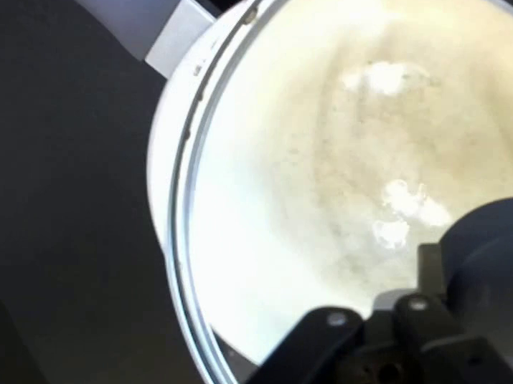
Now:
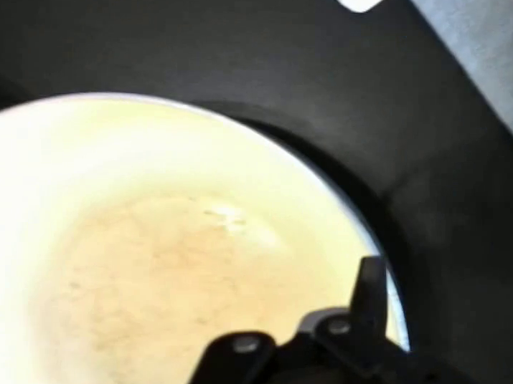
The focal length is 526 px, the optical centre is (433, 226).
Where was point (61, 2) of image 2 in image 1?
out of view
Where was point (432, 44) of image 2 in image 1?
out of view
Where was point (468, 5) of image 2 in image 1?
out of view
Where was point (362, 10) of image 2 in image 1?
out of view
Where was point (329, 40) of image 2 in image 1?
out of view
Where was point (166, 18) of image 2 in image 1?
out of view
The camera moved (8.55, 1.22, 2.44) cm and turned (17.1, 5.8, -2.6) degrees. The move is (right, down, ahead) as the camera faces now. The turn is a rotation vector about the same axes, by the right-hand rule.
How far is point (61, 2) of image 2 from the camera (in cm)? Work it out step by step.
Same point in image 1: out of view, so can't triangulate
Depth ≈ 30.4 cm
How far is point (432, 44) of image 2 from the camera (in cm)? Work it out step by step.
Same point in image 1: out of view, so can't triangulate
Depth ≈ 31.3 cm
